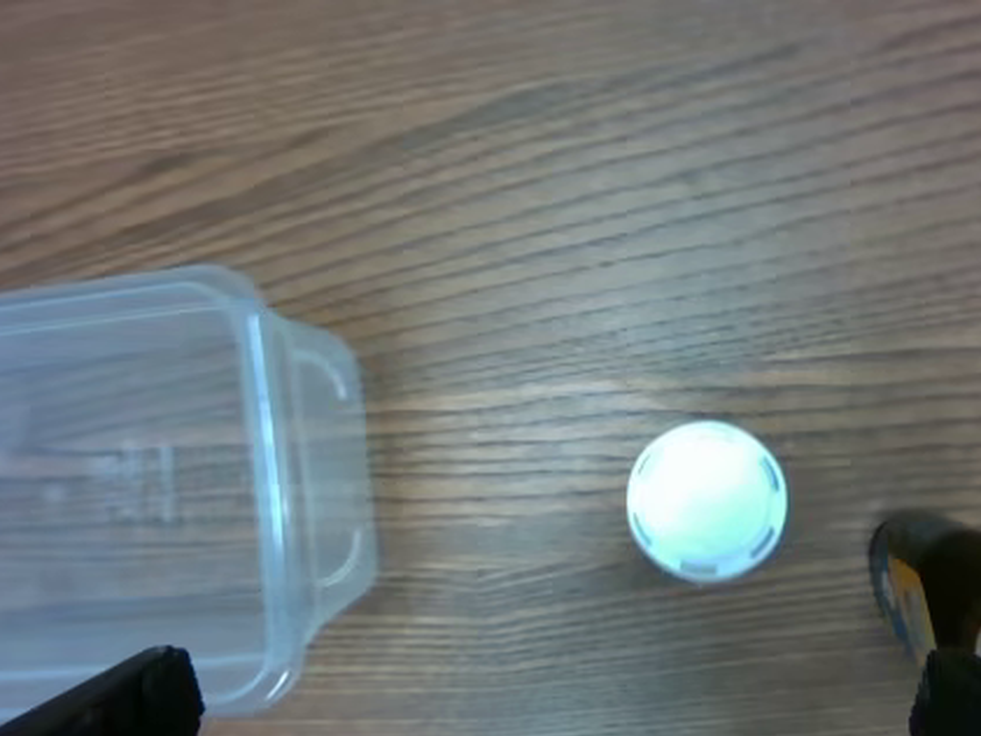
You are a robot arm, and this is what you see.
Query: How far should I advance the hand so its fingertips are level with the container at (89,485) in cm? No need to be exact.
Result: 22cm
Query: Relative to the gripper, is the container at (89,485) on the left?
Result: yes
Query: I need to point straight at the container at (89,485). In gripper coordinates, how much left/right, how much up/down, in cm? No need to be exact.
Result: 21cm to the left, 10cm down
